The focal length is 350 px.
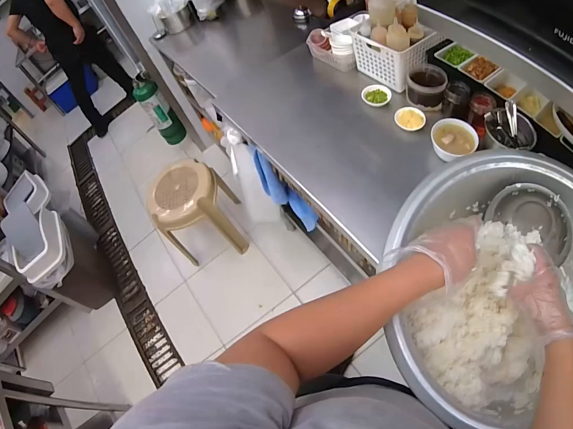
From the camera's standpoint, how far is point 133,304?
5.627 feet

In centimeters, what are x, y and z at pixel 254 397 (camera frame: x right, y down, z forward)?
(-2.3, 12.8, 21.9)

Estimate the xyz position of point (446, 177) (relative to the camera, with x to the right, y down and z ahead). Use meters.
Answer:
(0.243, -0.059, 0.489)

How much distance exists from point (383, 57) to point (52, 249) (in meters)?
1.506

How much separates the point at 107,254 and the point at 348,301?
78.08 inches

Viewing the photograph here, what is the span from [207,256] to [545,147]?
1566 millimetres

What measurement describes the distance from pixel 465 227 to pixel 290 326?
10.12 inches

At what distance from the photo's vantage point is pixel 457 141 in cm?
67.8

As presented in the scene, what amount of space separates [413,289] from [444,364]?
154 millimetres

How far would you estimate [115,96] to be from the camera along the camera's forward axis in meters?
2.778

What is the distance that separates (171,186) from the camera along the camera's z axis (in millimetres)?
1453

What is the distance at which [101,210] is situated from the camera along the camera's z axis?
2114mm

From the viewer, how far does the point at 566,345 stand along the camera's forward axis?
0.289 m

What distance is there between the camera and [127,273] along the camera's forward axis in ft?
6.028

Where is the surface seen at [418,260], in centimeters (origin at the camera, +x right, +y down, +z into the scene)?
(15.5, 5.3, 38.6)

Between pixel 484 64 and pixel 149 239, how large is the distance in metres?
1.844

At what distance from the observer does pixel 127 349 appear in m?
1.584

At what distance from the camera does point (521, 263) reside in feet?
1.216
